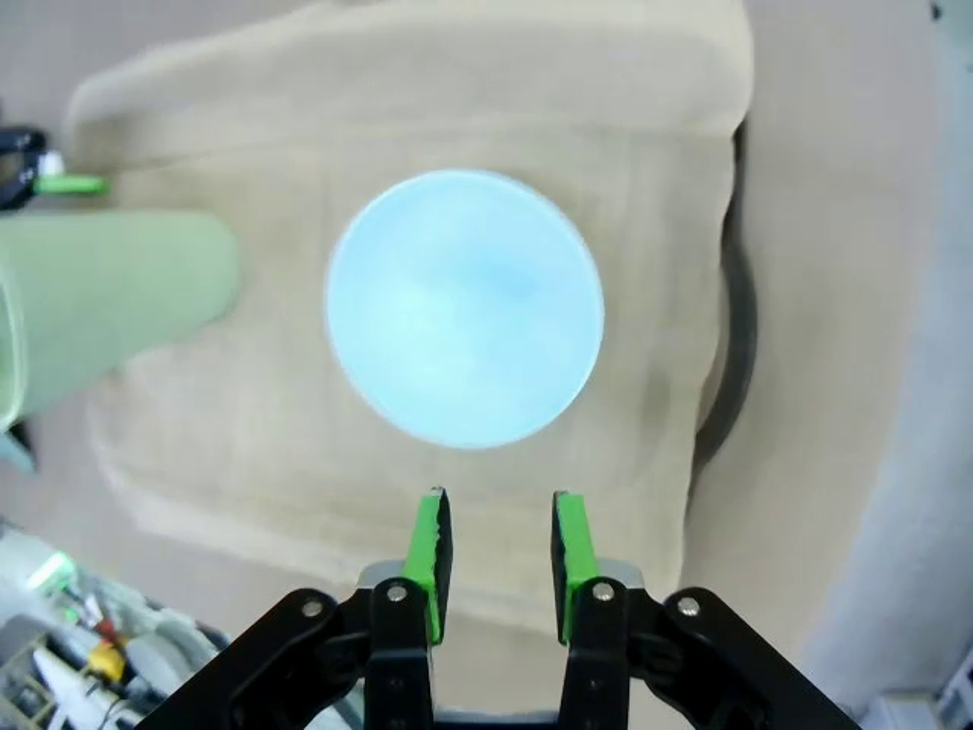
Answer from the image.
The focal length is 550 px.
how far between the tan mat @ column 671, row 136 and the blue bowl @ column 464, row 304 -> approx. 119 mm
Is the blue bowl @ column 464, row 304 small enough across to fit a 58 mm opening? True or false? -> false
